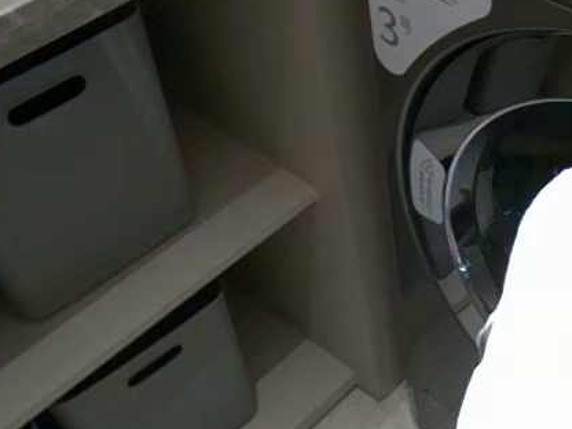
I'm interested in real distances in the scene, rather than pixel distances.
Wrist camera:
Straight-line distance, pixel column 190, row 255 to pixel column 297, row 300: 1 ft.
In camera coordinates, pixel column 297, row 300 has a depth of 5 ft.
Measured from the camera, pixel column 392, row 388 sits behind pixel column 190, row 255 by 1 ft.
